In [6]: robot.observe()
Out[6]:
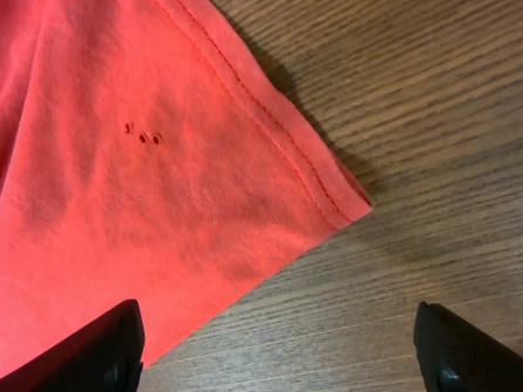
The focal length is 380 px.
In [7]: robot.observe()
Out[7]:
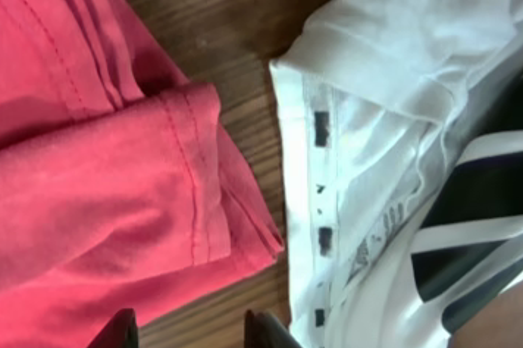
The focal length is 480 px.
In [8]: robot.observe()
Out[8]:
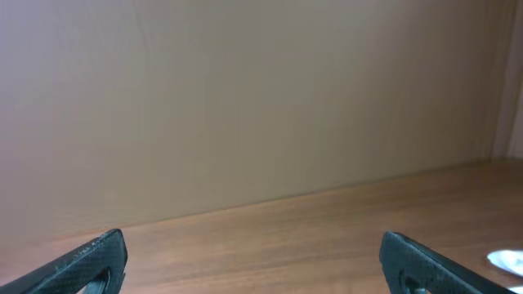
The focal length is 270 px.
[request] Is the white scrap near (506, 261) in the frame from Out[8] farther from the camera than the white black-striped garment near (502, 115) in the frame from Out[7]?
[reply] yes
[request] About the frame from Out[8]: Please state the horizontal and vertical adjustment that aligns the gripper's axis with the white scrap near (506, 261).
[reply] 33.5 cm right, 22.0 cm down
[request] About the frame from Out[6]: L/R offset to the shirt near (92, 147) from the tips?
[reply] 8.3 cm left
